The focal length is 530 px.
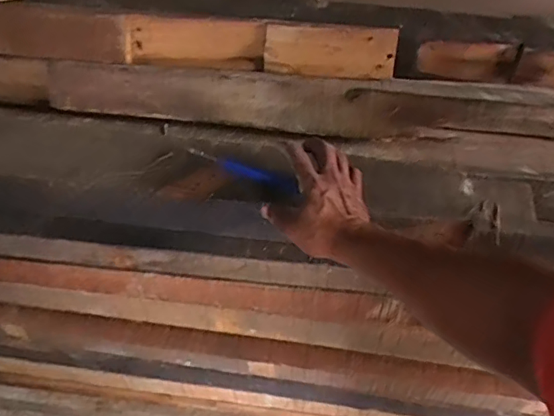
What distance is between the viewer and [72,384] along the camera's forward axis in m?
1.188

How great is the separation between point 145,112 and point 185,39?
129 millimetres

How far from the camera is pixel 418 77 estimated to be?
2.853 feet

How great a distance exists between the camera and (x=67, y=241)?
0.786 metres

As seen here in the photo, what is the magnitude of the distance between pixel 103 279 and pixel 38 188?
0.195 metres

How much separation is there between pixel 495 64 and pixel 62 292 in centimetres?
79.8

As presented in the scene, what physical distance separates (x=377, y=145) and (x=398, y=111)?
63 mm

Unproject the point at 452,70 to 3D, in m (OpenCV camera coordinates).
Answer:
(0.274, -0.214, 0.835)

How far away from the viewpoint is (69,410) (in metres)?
1.277

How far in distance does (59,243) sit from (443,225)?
54.7 centimetres

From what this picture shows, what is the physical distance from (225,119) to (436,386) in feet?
1.902

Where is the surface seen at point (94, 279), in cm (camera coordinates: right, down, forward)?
(-29.5, 11.6, 86.5)

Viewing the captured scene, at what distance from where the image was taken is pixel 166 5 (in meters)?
0.917

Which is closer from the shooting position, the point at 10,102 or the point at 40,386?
the point at 10,102

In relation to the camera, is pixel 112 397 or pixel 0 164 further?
pixel 112 397

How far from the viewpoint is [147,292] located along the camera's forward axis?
0.876m

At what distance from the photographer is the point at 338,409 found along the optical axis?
3.554 ft

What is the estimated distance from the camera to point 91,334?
1.011 metres

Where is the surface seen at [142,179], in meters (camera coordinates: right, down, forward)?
(-0.182, -0.039, 0.722)

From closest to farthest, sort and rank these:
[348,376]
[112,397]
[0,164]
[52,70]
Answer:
1. [0,164]
2. [52,70]
3. [348,376]
4. [112,397]

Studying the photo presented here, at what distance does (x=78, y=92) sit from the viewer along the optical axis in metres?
0.824

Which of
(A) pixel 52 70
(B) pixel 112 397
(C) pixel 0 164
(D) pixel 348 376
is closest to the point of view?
(C) pixel 0 164

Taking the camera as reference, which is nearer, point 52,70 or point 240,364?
point 52,70
